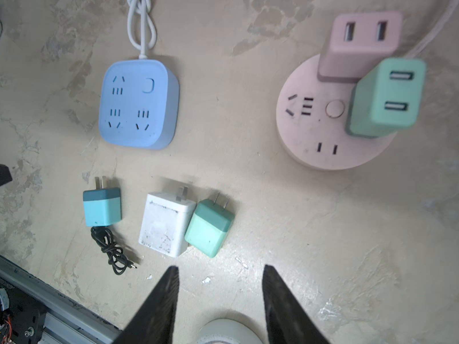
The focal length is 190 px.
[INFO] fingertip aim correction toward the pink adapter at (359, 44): Right: 93 millimeters; up: 99 millimeters
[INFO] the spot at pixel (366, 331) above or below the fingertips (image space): Below
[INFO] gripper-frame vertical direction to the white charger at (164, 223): Down
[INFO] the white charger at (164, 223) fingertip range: 135 millimeters
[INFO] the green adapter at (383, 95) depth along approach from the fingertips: 67 millimeters
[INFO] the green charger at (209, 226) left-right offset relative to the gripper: Left: 10 millimeters
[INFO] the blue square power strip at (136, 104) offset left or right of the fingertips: Left: 97 millimeters
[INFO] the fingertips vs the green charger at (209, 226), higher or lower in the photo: Lower
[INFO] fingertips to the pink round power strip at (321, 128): Right: 93 millimeters; up: 40 millimeters; forward: 109 millimeters
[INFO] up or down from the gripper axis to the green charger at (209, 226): Down
